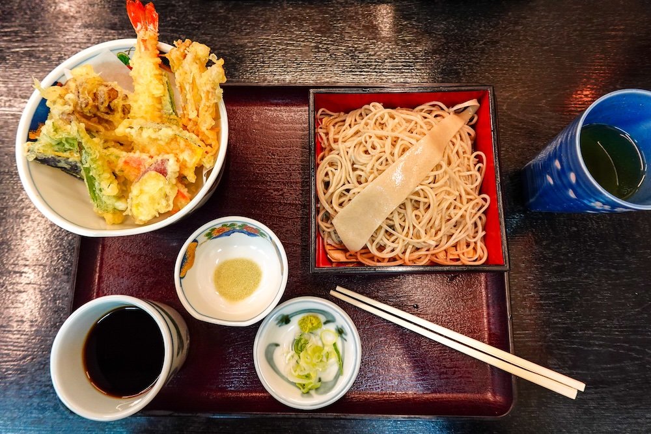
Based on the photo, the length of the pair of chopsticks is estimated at 22 centimeters.
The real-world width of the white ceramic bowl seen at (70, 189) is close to 16 centimeters.
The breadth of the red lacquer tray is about 39 centimeters.
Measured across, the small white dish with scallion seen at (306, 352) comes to 9 centimeters.
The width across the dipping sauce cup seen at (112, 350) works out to 9 centimeters.
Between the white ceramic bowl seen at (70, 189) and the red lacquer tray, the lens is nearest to the white ceramic bowl.
